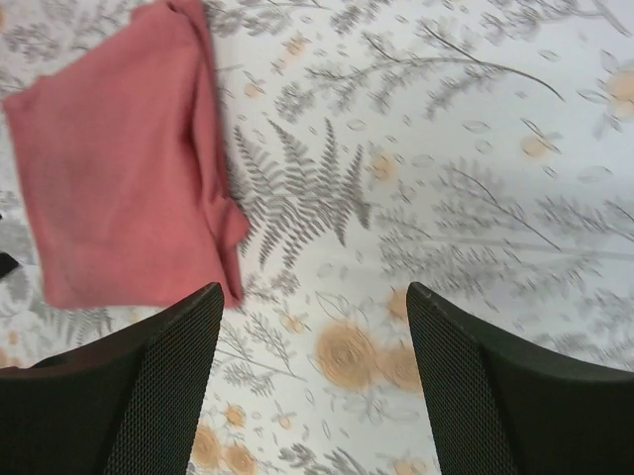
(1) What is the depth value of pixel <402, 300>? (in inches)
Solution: Approximately 9.0 inches
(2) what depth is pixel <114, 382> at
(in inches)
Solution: Approximately 2.8 inches
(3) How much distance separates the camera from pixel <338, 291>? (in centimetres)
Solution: Approximately 24.8 centimetres
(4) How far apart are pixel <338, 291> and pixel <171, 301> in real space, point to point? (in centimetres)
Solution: Approximately 12.6 centimetres
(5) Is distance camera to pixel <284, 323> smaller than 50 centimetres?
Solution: Yes
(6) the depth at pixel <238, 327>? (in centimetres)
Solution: Approximately 29.4 centimetres
